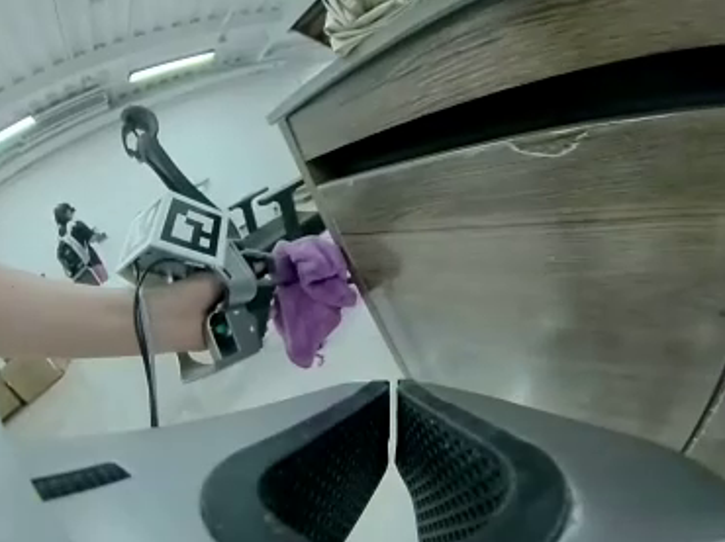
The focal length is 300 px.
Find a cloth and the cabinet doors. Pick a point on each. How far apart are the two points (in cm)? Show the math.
Cloth: at (308, 292), depth ≈ 35.6 cm
Cabinet doors: at (584, 267), depth ≈ 18.2 cm
Difference in the image plane ≈ 23.9 cm
Depth difference = 35.6 - 18.2 = 17.4 cm
Total distance = sqrt(difference in the image plane^2 + depth difference^2) = sqrt(23.9^2 + 17.4^2) = 29.6 cm
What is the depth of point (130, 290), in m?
0.197
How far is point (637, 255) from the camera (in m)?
0.154
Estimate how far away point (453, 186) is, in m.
0.216
